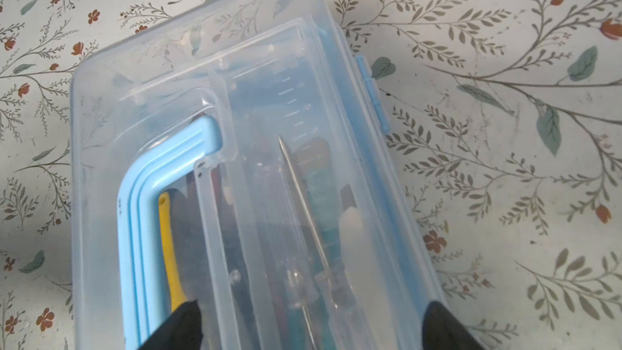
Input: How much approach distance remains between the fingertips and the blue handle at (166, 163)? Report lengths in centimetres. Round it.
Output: Something like 6 centimetres.
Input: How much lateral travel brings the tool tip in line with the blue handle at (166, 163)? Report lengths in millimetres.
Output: Just about 62 millimetres to the left.
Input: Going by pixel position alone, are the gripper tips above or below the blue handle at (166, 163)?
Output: The gripper tips appear below the blue handle at (166, 163) in the photo.
